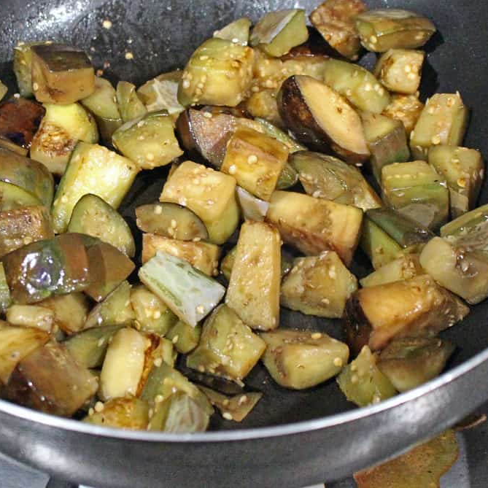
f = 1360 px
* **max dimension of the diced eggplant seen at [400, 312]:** 38 mm
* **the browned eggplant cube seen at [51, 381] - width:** 26 mm
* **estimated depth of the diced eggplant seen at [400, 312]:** 426 mm
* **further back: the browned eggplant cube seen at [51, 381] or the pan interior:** The pan interior
